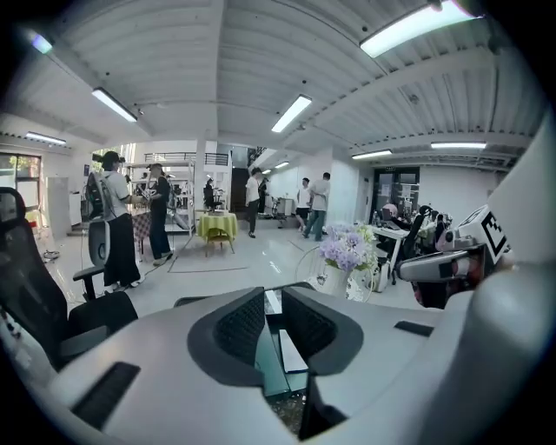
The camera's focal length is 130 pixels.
In this image, the depth of the spot at pixel <175, 233> is roughly 2.91 m.
Of the spot at pixel <266, 114> and the spot at pixel <367, 163>, the camera is closer to the spot at pixel <266, 114>.
In this image, the depth of the spot at pixel <262, 126> is roughly 2.86 m.
